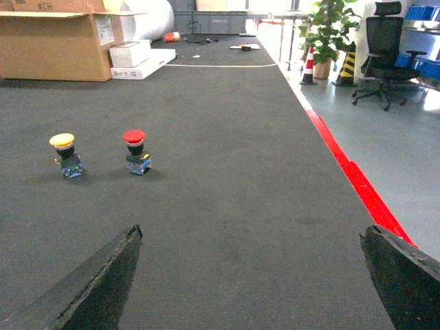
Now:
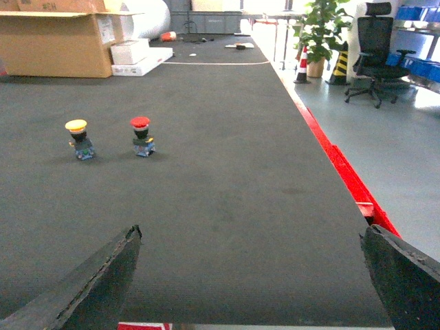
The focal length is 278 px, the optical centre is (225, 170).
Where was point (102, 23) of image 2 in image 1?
[101, 23]
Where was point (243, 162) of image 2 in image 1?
[250, 182]
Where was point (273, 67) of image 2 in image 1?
[281, 69]
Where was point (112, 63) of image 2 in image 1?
[111, 66]
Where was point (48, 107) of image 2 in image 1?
[40, 114]
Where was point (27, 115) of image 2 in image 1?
[16, 123]
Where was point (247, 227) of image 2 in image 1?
[255, 269]
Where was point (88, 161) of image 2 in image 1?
[75, 179]
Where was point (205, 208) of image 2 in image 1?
[206, 242]
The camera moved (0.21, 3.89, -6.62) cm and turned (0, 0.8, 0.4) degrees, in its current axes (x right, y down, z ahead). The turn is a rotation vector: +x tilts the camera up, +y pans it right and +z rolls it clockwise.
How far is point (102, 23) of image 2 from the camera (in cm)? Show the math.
In image 1: (101, 23)
Lens distortion: small
Corrected for the turn = (101, 23) rotated by (0, -0.8, -0.4) degrees = (95, 23)
Parallax in x = 95 − 102 = -7 px, too small to triangulate
Depth by eye ≈ 113.1 cm
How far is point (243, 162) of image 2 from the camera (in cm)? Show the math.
In image 1: (250, 182)
Lens distortion: small
Corrected for the turn = (250, 182) rotated by (0, -0.8, -0.4) degrees = (246, 182)
Parallax in y = 182 − 162 = 20 px
Pixels from centre = 182 − 170 = 12 px
Depth = (focal length × move down − pixels from centre × move ahead) ÷ parallax = (278 × 3.89 − 12 × (-6.62)) ÷ 20 = (1081.42 − (-79.44)) ÷ 20 = 1160.86 ÷ 20 = 58.0 cm
